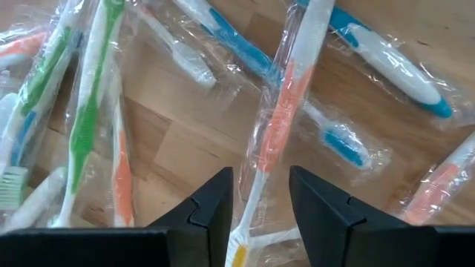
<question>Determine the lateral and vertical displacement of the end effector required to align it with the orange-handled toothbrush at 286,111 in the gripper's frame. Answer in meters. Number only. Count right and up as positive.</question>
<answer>0.012, 0.022</answer>
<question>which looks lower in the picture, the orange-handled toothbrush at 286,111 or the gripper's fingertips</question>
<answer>the gripper's fingertips</answer>
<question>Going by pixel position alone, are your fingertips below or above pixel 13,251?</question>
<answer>above</answer>
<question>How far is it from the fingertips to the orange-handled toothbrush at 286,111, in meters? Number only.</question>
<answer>0.037</answer>
